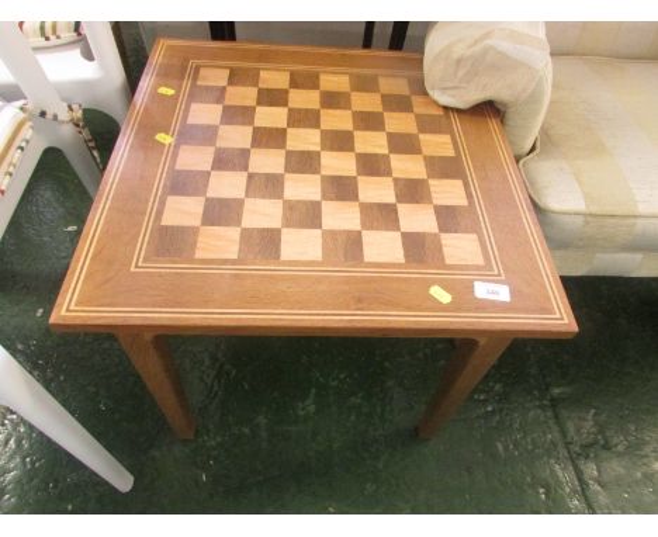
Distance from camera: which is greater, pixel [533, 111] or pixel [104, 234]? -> pixel [533, 111]
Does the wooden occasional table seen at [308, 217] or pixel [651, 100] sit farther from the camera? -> pixel [651, 100]
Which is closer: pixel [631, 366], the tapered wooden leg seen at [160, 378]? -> the tapered wooden leg seen at [160, 378]
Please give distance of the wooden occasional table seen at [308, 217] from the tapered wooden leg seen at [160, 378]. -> 29.0 cm
